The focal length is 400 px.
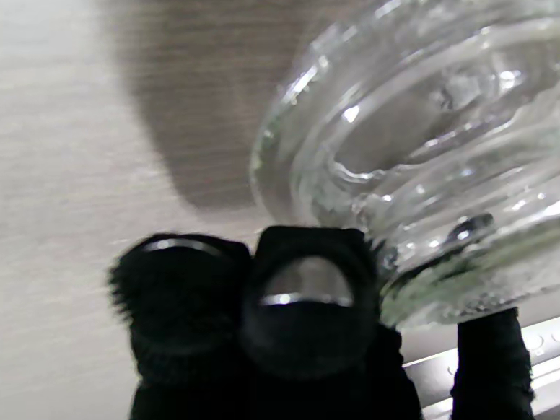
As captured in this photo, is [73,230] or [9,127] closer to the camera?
[9,127]

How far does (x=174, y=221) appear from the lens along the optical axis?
0.382 ft

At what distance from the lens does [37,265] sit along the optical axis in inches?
4.82

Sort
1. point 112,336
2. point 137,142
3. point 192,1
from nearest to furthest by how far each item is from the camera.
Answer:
point 192,1 → point 137,142 → point 112,336

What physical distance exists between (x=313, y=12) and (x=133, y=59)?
1.27 inches

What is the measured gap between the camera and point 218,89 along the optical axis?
0.082 m

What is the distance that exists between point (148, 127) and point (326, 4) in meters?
0.043

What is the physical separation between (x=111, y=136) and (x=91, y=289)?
0.071 m

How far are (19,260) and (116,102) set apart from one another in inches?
2.48

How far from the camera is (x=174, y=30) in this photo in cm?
7.1

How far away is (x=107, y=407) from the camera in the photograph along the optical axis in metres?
0.270

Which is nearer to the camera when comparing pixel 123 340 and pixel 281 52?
pixel 281 52

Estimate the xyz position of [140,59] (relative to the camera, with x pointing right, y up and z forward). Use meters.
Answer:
(-0.023, 0.026, 0.075)

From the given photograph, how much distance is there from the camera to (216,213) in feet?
0.385

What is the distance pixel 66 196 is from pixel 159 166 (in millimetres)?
22

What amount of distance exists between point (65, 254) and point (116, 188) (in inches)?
1.27

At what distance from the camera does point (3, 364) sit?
176 millimetres

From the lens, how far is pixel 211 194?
0.359 ft

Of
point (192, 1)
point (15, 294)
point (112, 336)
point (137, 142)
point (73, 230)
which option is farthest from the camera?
point (112, 336)

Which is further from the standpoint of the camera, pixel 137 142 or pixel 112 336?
pixel 112 336

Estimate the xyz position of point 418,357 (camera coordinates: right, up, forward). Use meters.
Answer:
(0.161, -0.173, 0.435)

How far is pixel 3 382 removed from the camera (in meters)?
0.193

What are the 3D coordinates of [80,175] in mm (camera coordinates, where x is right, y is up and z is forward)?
(-42, 8, 96)
